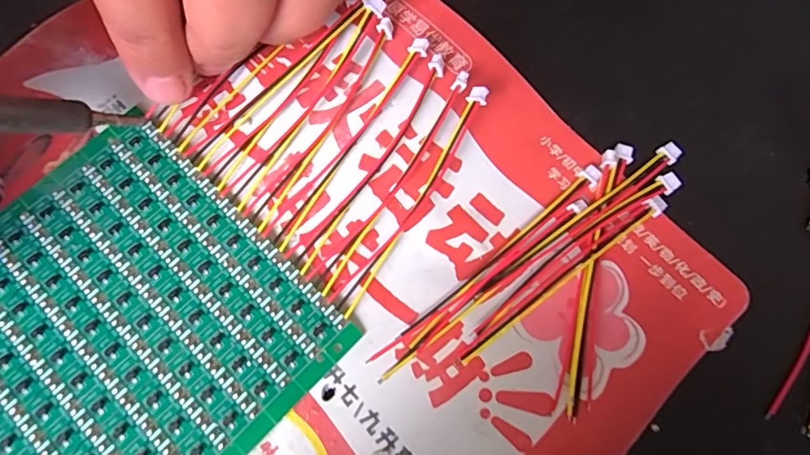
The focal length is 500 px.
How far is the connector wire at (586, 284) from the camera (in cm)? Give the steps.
Edges: (609, 149), (566, 410)
True size ≈ 7.0 cm
Size in pixels = sqrt((609 - 566)^2 + (410 - 149)^2) = 265 px
Depth = focal length * true size / size in pixels = 500 * 7.0 / 265 = 13.2 cm
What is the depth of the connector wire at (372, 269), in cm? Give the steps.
Edges: (481, 85), (342, 304)
True size ≈ 7.1 cm
Size in pixels = sqrt((481 - 342)^2 + (304 - 85)^2) = 259 px
Depth = focal length * true size / size in pixels = 500 * 7.1 / 259 = 13.7 cm
